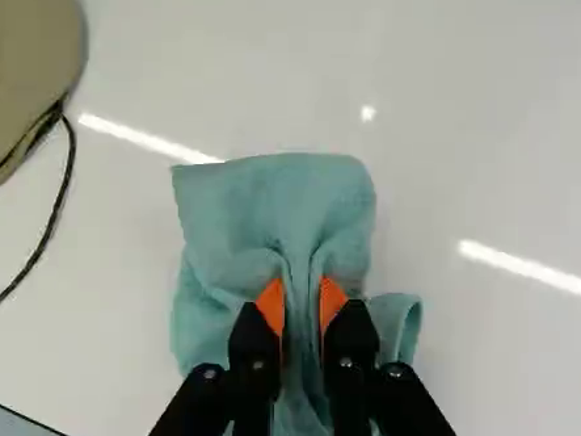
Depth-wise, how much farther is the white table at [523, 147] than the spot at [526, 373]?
6.5 centimetres
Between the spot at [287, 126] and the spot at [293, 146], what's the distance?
2.1 centimetres
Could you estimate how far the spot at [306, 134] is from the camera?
28.1 centimetres
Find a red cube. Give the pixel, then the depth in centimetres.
not in the image
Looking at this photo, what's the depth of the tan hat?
30.7 centimetres
